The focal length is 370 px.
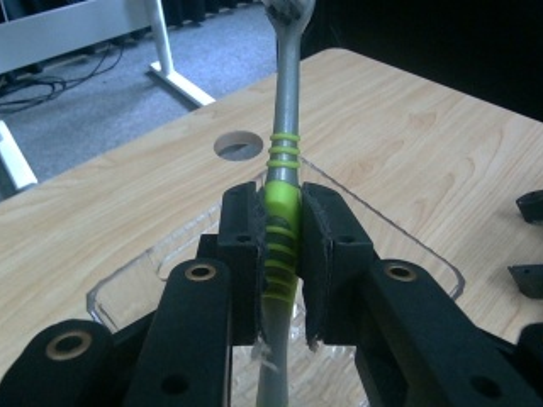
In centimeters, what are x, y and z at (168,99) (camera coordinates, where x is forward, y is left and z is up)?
(157.7, 44.9, 45.5)

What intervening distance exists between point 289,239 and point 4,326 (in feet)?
0.79

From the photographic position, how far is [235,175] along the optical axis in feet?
1.12

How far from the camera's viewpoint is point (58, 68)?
5.809 feet

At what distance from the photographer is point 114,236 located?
0.947 feet

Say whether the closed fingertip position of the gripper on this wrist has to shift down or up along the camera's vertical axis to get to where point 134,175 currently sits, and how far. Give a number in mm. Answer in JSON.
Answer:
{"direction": "up", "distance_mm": 34}

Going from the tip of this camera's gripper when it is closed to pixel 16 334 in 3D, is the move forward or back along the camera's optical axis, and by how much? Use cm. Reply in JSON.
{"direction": "forward", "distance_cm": 11.6}

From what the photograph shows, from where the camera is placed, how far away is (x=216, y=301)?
2.57 inches

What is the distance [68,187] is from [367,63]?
393mm

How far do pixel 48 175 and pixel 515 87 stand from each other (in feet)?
4.59

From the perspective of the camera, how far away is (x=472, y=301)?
0.834ft

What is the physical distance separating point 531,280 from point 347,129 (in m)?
0.21

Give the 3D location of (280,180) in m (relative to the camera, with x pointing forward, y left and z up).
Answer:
(0.107, -0.002, 0.007)

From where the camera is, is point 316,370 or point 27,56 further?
point 27,56

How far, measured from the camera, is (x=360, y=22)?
1.18 m

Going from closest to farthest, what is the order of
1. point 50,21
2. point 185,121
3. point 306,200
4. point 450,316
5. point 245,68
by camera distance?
point 450,316 → point 306,200 → point 185,121 → point 50,21 → point 245,68

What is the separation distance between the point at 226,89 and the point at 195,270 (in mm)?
1635

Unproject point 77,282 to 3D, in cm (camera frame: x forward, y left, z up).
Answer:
(25.8, 14.2, -5.8)

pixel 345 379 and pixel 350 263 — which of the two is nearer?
pixel 350 263

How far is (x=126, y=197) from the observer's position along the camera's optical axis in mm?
320

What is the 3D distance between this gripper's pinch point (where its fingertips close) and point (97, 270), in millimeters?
205

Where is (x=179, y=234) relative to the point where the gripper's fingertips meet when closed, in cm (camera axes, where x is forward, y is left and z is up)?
(3.0, 3.8, -0.5)

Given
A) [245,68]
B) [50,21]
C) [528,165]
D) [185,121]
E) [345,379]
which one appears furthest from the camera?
[245,68]

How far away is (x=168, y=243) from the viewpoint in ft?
0.47

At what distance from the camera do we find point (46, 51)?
131.0 centimetres

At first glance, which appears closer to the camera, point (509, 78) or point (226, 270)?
point (226, 270)

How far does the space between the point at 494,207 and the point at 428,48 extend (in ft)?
2.82
